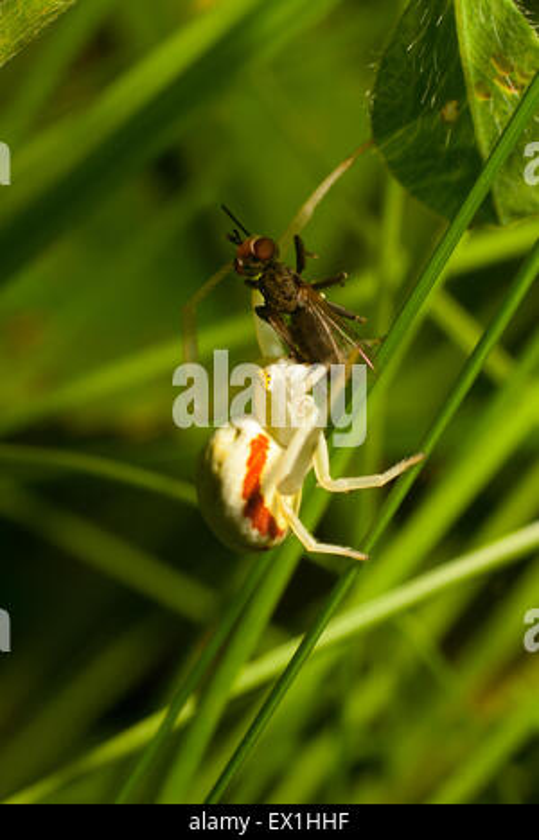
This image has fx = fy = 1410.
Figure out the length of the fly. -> 1 centimeter
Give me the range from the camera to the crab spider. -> 7 centimeters
